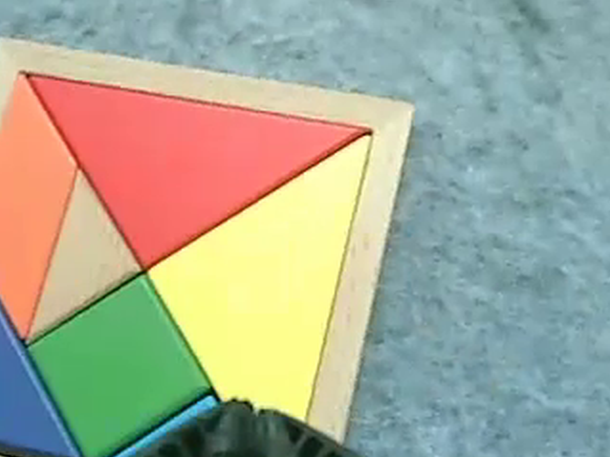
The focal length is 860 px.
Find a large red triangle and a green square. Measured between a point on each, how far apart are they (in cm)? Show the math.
Large red triangle: at (171, 167), depth ≈ 22.8 cm
Green square: at (121, 369), depth ≈ 21.4 cm
Gap across the image ≈ 5.3 cm
Depth gap = 22.8 - 21.4 = 1.4 cm
Distance = √(gap across the image² + depth gap²) = √(5.3² + 1.4²) = 5.5 cm
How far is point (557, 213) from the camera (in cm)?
22.5
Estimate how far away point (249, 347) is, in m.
0.213
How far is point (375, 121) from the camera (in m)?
0.227
